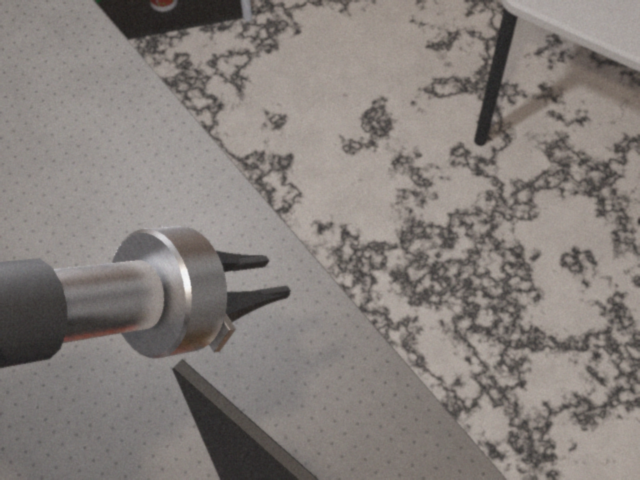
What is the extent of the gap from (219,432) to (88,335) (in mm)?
96

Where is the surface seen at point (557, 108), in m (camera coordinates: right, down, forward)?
(0.521, -0.289, 2.134)

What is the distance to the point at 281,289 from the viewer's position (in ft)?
2.19

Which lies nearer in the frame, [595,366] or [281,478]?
[281,478]

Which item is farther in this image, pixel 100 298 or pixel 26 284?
pixel 100 298

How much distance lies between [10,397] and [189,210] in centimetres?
28.0

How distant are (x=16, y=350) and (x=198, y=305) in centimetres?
11.3

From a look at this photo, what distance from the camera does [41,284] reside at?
516mm

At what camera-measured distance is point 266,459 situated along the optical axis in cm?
52.3

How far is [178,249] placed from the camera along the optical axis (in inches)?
22.80

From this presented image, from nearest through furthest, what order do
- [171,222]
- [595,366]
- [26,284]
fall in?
[26,284]
[171,222]
[595,366]

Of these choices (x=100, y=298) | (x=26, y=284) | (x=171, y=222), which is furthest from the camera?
(x=171, y=222)

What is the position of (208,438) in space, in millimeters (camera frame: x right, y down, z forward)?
(-72, 128, 629)

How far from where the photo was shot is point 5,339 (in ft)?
1.63

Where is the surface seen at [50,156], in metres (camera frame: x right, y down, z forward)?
(-0.317, -0.098, 1.144)

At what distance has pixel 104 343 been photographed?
40.73 inches

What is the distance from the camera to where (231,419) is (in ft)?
1.70

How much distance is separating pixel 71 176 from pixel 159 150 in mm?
106

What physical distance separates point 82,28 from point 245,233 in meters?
0.37

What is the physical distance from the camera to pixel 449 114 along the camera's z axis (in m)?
2.13

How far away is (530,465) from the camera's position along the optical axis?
177.3cm

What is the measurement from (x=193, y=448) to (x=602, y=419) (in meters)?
1.06
